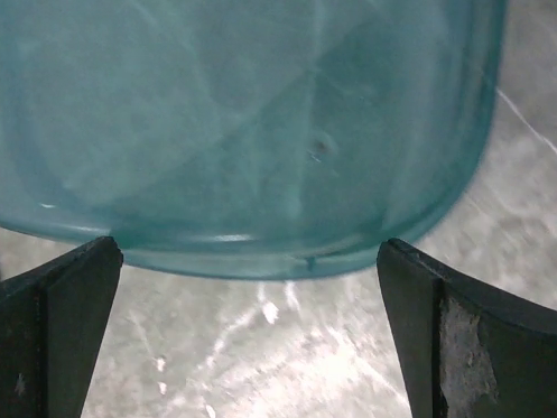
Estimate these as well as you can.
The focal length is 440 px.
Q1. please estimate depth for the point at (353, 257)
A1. Roughly 0.217 metres.

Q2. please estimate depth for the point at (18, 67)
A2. Roughly 0.236 metres.

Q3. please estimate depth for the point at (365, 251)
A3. Roughly 0.215 metres.

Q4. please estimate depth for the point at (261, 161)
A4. Roughly 0.216 metres.

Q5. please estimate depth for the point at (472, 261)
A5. Roughly 0.205 metres.

